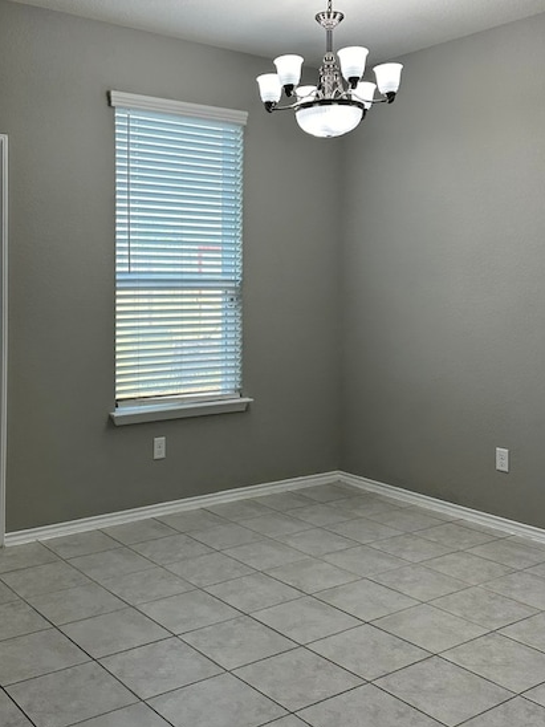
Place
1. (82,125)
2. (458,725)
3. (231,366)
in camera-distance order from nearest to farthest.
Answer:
(458,725) → (82,125) → (231,366)

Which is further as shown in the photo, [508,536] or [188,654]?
[508,536]

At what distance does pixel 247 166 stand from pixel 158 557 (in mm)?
2329

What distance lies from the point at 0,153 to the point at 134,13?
1.01 meters

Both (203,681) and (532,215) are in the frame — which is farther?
(532,215)

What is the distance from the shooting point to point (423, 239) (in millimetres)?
4870

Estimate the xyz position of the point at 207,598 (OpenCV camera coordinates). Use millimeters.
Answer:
(-274, 970, 3474)

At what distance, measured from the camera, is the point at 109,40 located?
4202 millimetres

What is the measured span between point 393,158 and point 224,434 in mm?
1978

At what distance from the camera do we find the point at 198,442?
15.7 ft

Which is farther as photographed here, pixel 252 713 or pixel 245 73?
pixel 245 73

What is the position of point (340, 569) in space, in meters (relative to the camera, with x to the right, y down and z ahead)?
(0.30, 0.94, 3.87)

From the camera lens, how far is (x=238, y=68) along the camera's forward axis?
187 inches

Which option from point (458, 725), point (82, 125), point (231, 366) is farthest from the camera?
point (231, 366)

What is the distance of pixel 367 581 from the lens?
12.2 feet

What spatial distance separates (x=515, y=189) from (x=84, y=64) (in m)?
2.37

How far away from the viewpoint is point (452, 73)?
4600 mm

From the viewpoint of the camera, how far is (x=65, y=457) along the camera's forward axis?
14.0 feet

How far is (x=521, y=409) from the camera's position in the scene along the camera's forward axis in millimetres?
4428

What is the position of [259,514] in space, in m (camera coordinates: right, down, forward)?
(-0.08, 0.85, 4.73)

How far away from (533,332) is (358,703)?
2.33m

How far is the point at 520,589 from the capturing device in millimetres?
3688

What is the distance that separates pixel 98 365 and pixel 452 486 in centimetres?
214
